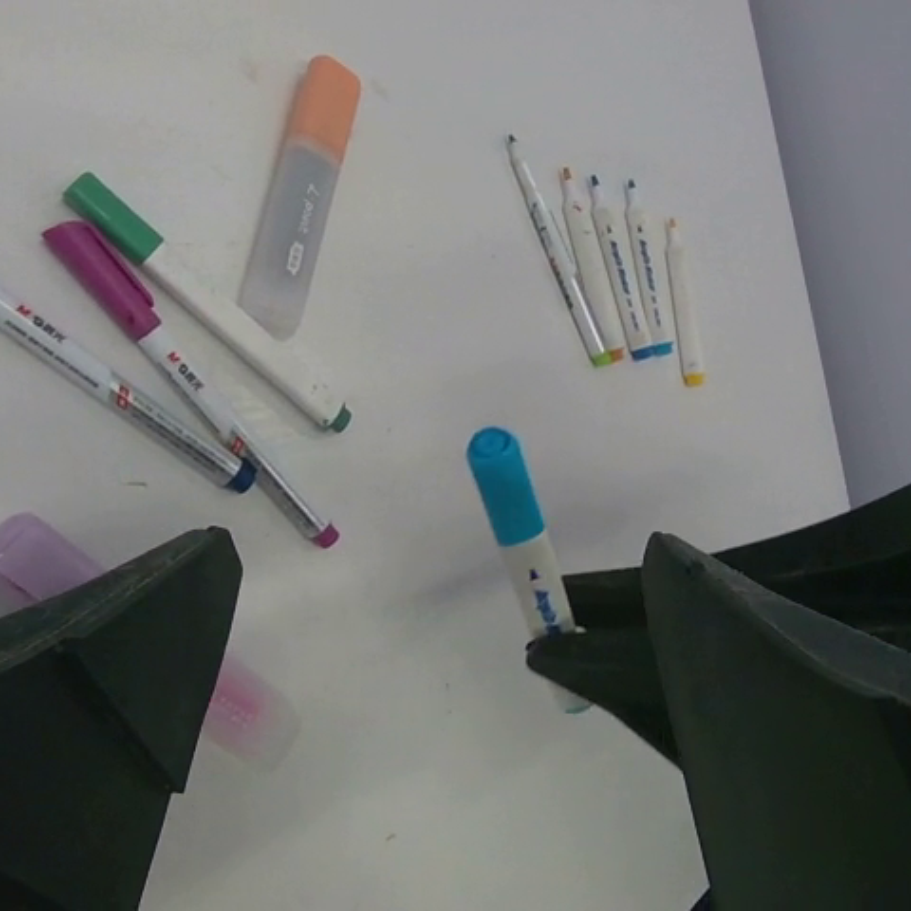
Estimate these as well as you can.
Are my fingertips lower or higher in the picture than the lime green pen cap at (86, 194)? Lower
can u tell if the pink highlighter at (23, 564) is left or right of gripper Left
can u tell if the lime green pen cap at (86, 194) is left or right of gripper Left
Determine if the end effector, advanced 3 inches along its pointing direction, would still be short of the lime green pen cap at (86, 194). Yes
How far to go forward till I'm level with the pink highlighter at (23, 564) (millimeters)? 23 millimeters
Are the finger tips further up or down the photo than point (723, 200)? Down
